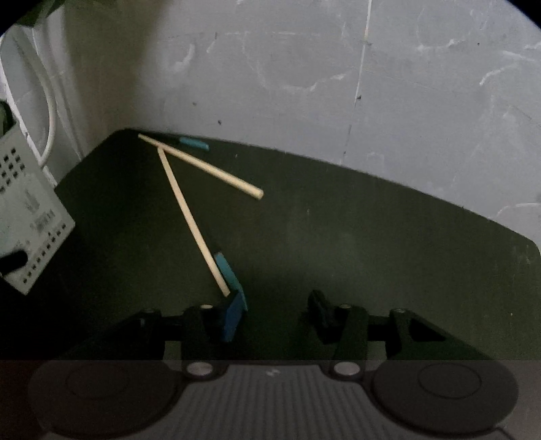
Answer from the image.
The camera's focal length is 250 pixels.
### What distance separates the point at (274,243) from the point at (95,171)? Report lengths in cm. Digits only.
28.0

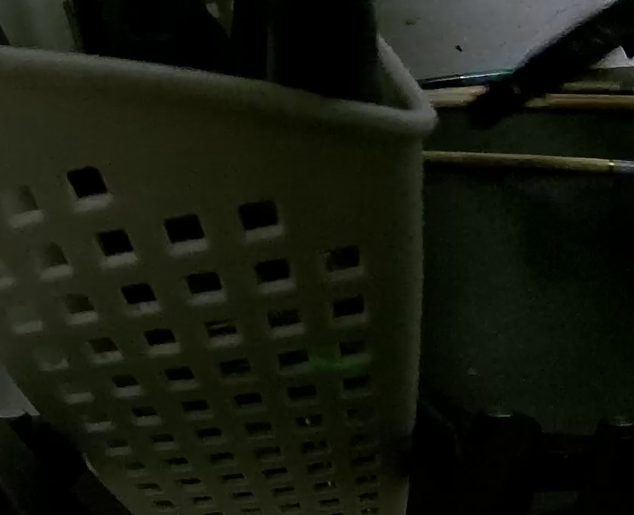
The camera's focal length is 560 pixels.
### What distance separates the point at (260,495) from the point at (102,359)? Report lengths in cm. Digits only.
5.0

